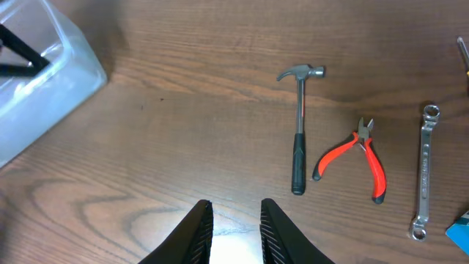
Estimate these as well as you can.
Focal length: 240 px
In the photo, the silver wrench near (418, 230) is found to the right of the gripper.
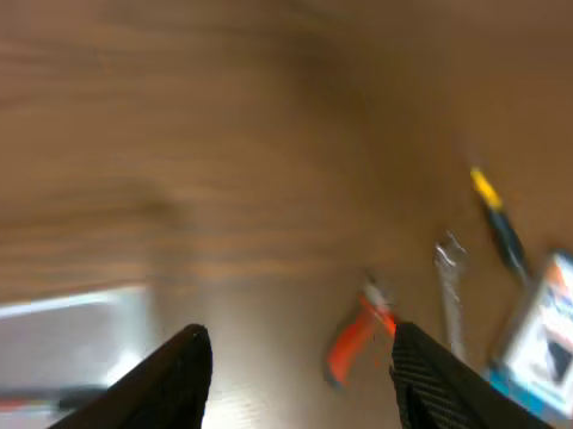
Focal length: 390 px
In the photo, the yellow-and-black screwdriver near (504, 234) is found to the right of the gripper.
